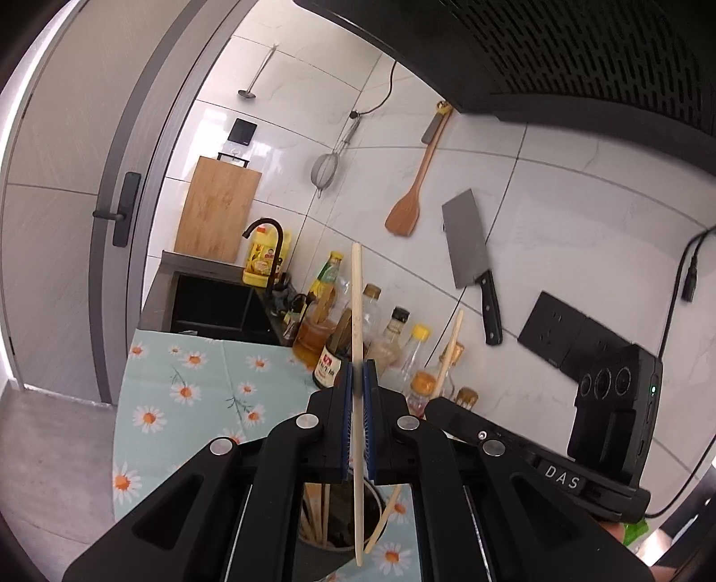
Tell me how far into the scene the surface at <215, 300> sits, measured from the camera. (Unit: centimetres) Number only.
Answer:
92.7
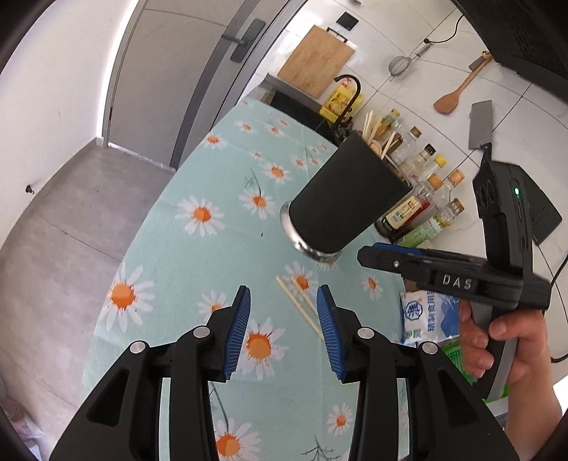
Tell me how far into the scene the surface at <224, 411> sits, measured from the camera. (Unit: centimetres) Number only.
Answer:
13.4
